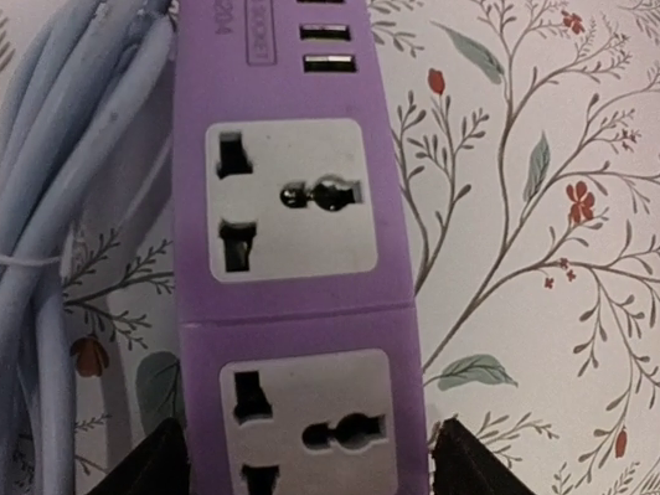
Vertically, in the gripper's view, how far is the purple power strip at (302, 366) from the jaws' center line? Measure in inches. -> Up 1.1 inches
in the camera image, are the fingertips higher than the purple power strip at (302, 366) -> No
